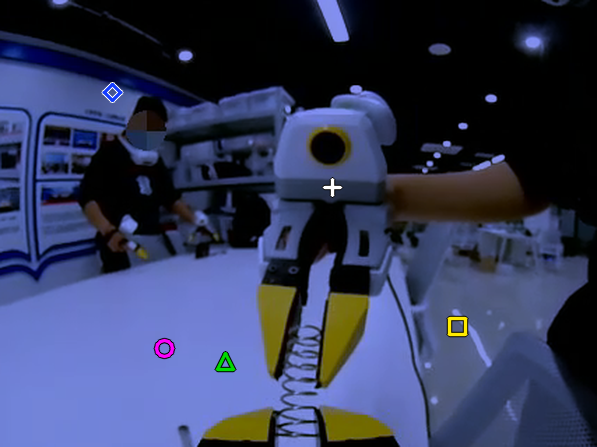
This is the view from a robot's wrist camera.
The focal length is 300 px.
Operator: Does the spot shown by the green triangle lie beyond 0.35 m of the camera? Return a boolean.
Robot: true
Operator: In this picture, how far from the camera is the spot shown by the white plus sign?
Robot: roughly 0.20 m
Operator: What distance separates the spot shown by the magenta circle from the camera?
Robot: roughly 0.47 m
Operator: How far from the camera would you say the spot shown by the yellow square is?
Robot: roughly 2.38 m
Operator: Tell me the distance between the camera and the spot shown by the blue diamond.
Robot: roughly 2.15 m
